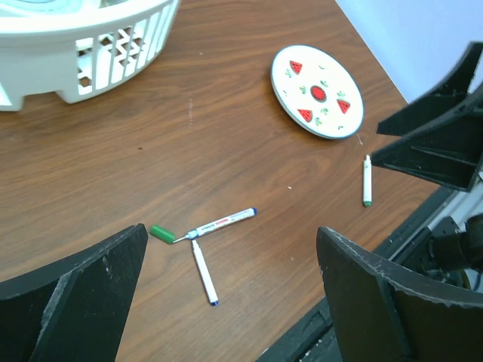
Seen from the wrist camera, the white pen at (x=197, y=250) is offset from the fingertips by 2.1 inches left.
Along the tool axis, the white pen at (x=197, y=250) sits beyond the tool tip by 4.0 inches.
